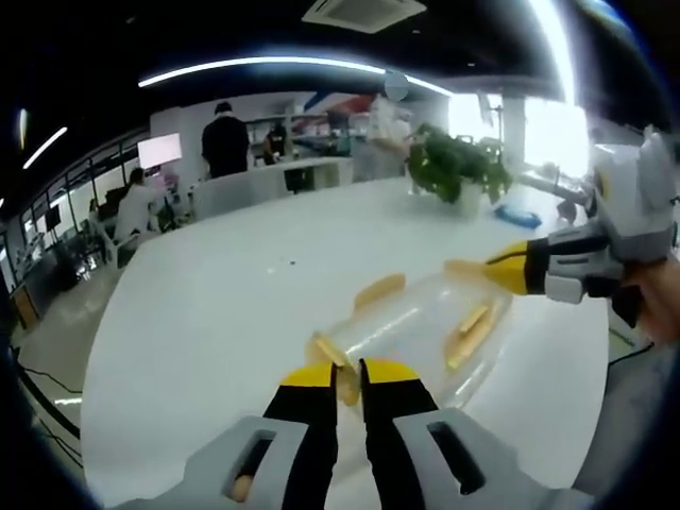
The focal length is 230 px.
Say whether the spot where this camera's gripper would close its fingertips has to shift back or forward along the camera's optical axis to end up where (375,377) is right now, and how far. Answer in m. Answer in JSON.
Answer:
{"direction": "back", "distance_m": 0.039}

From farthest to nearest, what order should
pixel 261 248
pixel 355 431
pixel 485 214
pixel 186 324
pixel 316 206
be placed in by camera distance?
pixel 316 206 → pixel 485 214 → pixel 261 248 → pixel 186 324 → pixel 355 431

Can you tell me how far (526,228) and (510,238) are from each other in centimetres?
14.9

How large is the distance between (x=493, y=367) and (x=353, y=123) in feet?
14.381

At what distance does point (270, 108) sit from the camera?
3.518 metres

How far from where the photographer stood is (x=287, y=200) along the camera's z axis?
95.7cm

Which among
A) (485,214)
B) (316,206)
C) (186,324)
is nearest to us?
(186,324)

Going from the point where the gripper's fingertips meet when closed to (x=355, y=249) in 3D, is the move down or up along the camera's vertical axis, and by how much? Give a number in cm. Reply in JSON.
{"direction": "up", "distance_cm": 6.7}

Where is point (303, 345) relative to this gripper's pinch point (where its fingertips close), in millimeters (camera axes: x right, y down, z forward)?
(-51, 61, 139)

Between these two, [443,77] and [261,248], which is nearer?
[261,248]

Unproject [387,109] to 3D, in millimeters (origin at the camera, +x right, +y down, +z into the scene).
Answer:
(279, -1005, 1294)

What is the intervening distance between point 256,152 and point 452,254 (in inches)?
167.42

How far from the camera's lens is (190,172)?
2.868m

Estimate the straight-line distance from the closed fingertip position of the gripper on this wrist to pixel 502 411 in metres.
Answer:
0.199

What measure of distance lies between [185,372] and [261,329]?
0.430 ft

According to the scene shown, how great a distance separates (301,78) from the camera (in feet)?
10.714

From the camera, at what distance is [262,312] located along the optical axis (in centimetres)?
32.0

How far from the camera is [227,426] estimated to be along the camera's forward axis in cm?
15.8

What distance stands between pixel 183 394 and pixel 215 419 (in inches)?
2.39

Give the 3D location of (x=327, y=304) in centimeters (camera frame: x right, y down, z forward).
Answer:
(-2.8, 7.1, 33.3)

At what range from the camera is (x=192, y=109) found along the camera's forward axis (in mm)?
2576

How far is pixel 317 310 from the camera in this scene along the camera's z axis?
322mm

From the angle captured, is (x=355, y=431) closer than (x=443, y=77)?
Yes

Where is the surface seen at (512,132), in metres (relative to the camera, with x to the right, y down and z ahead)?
(3.247, -2.432, 3.002)

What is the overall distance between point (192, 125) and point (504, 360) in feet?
14.497

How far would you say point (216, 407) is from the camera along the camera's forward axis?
176mm

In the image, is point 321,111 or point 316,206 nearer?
point 316,206
